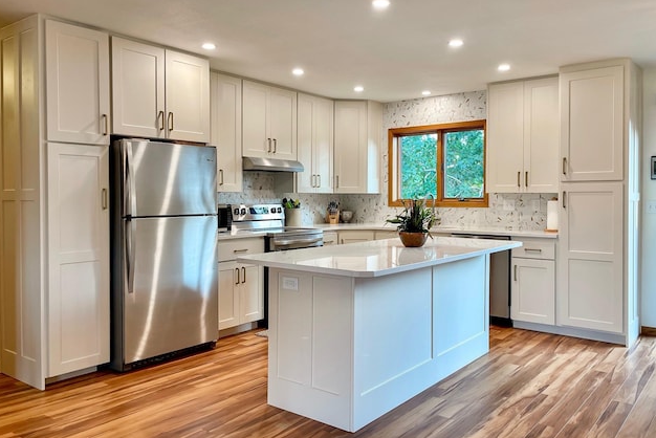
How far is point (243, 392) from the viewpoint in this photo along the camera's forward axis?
10.9 ft

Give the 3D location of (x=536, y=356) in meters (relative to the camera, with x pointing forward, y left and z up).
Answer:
(4.05, -1.60, -1.06)

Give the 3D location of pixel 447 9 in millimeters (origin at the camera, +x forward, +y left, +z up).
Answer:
(3200, -727, 1268)

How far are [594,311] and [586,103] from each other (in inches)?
69.6

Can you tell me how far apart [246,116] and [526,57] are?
251 centimetres

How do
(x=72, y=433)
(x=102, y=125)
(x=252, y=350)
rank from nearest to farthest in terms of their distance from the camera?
(x=72, y=433), (x=102, y=125), (x=252, y=350)

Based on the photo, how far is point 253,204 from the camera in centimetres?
542

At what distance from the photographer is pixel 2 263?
3698 mm

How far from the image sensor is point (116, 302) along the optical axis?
3.67 m

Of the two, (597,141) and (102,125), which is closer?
(102,125)

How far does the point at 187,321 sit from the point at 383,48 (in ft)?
8.42

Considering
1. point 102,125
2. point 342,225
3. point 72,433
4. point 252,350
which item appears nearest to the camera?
point 72,433

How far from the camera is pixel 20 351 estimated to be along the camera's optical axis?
139 inches

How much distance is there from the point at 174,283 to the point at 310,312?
1.48 metres

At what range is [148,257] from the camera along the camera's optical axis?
12.2 ft

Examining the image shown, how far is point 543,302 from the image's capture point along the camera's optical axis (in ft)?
15.5

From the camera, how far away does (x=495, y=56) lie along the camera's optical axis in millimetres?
4234

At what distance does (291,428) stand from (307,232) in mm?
2561

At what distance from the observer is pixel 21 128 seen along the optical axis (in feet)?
11.4

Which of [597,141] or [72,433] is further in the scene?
[597,141]

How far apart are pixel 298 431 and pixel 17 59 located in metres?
2.95

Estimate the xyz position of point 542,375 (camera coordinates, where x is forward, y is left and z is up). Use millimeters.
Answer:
(3624, -1473, -1077)

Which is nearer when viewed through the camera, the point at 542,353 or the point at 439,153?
the point at 542,353
